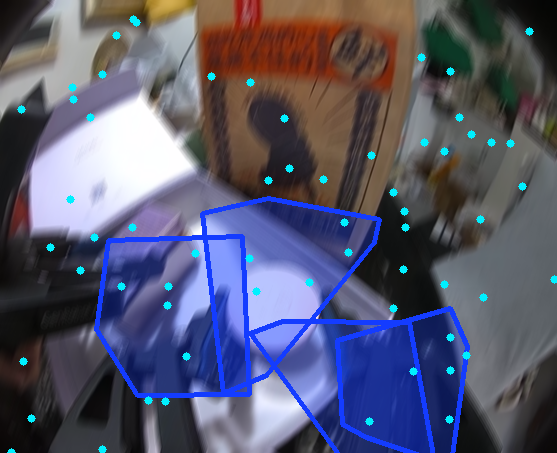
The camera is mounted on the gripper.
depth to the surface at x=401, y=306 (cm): 16.4
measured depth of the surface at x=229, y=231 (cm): 22.6
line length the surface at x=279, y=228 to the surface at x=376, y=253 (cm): 11.8
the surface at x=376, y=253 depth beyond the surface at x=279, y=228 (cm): 5.2
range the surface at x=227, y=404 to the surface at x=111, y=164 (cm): 26.3
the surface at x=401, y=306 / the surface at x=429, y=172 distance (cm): 194.5
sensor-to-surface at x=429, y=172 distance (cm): 148.7
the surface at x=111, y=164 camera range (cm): 18.4
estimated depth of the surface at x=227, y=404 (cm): 11.6
